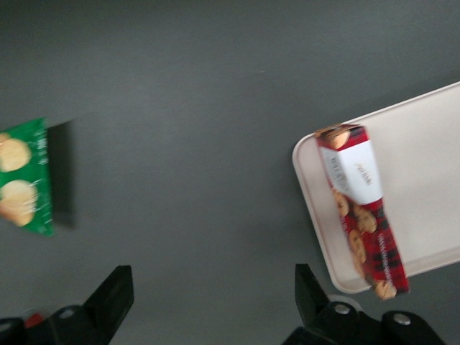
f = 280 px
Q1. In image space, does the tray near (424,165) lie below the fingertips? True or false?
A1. False.

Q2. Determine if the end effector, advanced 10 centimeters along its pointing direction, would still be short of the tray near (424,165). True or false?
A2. True

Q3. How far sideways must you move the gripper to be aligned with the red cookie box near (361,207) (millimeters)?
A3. I'd say 170 millimeters to the right.

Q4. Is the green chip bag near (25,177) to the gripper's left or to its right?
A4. Left.

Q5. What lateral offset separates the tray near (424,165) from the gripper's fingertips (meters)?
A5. Probably 0.293 meters to the right.

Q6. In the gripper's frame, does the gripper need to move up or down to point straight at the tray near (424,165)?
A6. Move the gripper up.

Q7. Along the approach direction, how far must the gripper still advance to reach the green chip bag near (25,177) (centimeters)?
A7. That'd be 22.9 centimeters.

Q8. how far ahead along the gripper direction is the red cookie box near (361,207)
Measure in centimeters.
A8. Around 17.3 centimeters forward.

